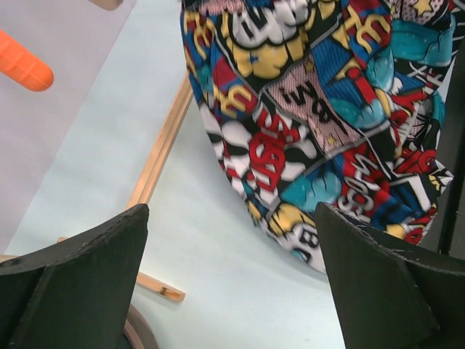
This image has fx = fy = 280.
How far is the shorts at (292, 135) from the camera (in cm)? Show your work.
Real span ≈ 31.7 cm
Endpoints: (208, 135), (439, 135)
Span in the image = 439 - 208 = 231 px
Depth = focal length * real span / span in the image = 280 * 31.7 / 231 = 38.4 cm
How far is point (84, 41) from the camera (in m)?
0.618
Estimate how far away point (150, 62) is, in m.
0.634
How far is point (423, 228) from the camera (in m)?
0.355
